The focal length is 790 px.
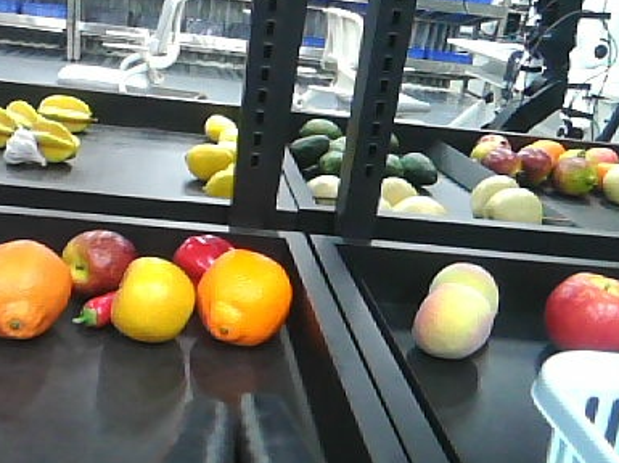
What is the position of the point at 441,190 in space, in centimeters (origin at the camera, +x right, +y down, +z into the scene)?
(23.8, -7.4, 148.2)

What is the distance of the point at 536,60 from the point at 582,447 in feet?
8.302

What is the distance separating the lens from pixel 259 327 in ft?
2.461

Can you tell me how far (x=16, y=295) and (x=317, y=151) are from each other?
824 millimetres

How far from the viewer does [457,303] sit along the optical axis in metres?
0.796

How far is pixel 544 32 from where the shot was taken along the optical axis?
8.658ft

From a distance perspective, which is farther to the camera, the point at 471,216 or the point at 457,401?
the point at 471,216

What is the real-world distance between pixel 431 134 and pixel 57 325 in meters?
1.110

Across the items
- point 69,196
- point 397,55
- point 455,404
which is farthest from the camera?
point 69,196

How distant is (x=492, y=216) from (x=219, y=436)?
1147mm

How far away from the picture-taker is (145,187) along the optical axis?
4.071 feet

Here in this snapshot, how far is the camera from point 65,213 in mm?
882

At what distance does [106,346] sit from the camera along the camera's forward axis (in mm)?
735

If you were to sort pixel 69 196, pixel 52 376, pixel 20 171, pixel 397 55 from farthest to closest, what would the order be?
pixel 20 171 → pixel 69 196 → pixel 397 55 → pixel 52 376

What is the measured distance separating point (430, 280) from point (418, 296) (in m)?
0.024

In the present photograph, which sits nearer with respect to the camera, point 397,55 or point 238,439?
point 238,439

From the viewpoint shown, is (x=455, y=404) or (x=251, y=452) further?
(x=455, y=404)

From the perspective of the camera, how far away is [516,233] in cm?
106.1

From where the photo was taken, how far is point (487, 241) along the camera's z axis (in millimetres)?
1057

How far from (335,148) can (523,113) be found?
54.90 inches

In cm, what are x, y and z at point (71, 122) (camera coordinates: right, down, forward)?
(-45.6, -20.9, 150.5)

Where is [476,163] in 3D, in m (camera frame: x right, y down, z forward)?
(0.308, -0.126, 1.528)

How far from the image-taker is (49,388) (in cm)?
64.9
